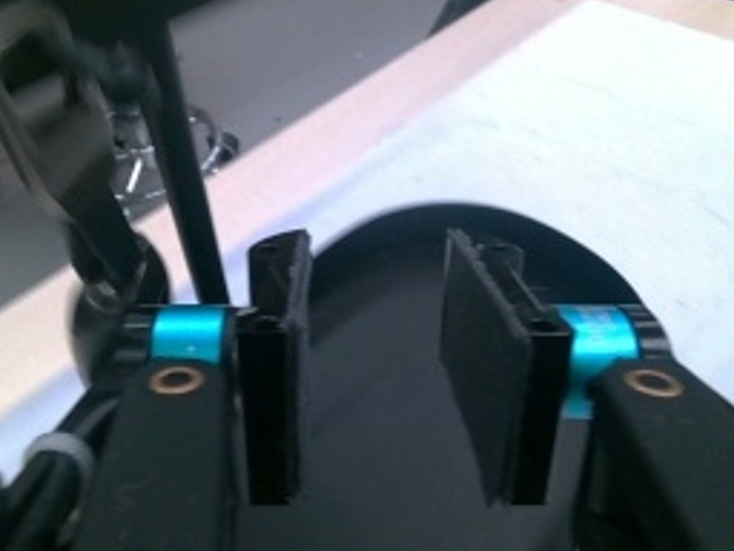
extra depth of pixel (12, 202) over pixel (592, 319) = 1254mm
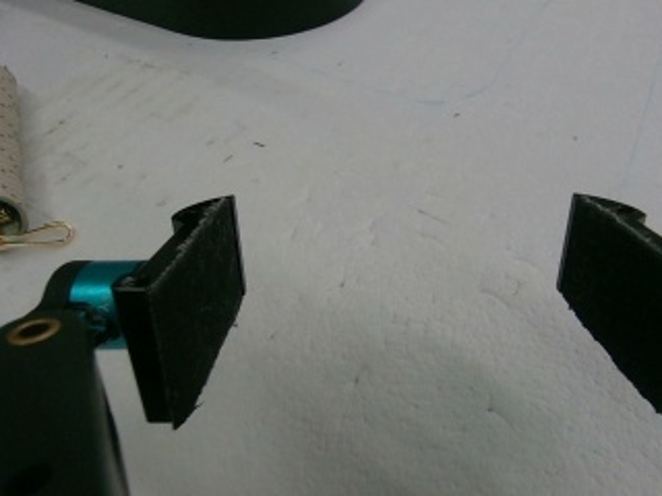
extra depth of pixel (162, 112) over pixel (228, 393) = 89mm
